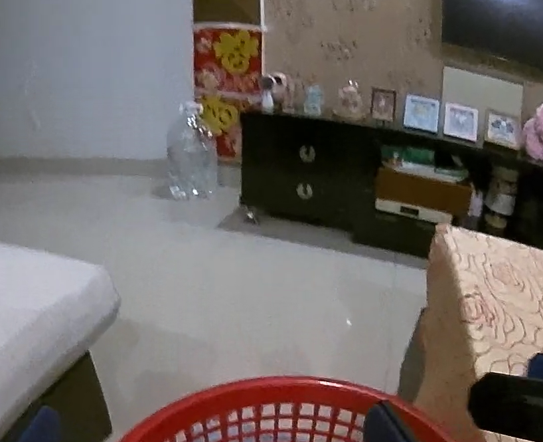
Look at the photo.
The nearer to the camera, of the spot at pixel (77,157) and the dark cabinet at (341,181), is the dark cabinet at (341,181).
Measured in 3D, the distance from the spot at pixel (204,74) to the dark cabinet at (341,181) is 0.9 meters.
Of the spot at pixel (204,74) and the spot at pixel (461,282), the shallower in depth is the spot at pixel (461,282).
Relative to the camera, the spot at pixel (94,94) sits at a depth of 2.1 meters.
The camera is separated from the spot at pixel (316,163) by 1.4 meters.
Relative to the camera, the spot at pixel (54,251) sits at a depth of 1.3 meters.
